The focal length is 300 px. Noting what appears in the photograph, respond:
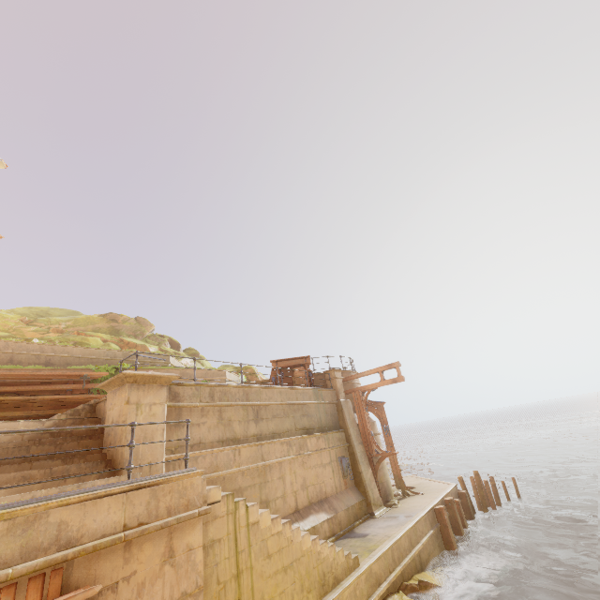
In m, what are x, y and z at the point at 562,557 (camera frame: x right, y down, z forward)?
(11.02, 10.82, 12.62)

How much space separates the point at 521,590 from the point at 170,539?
43.6 ft

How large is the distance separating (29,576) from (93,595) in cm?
94

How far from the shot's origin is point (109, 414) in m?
8.07

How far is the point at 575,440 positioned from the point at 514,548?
43434 millimetres

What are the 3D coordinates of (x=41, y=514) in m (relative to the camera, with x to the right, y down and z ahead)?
(-3.66, 3.03, 4.25)

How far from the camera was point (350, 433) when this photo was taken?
1541 cm

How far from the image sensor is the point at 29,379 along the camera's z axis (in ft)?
43.7

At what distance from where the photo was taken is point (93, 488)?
15.8ft

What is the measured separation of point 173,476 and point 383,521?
11081mm

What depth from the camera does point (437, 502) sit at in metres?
14.4

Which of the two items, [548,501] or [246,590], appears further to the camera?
[548,501]

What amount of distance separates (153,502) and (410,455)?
67.5m

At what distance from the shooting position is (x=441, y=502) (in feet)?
48.4

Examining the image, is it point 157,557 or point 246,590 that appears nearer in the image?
point 157,557

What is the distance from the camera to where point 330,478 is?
43.9 ft

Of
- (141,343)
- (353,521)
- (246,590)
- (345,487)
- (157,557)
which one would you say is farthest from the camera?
(141,343)

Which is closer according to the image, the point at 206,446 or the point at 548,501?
the point at 206,446

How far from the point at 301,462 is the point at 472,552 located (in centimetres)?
1008

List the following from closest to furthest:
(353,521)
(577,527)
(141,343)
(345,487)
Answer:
(353,521)
(345,487)
(577,527)
(141,343)

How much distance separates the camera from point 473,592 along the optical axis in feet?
36.7

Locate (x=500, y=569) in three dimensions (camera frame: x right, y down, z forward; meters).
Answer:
(8.33, 11.22, 12.49)

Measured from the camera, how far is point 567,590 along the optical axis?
1043cm
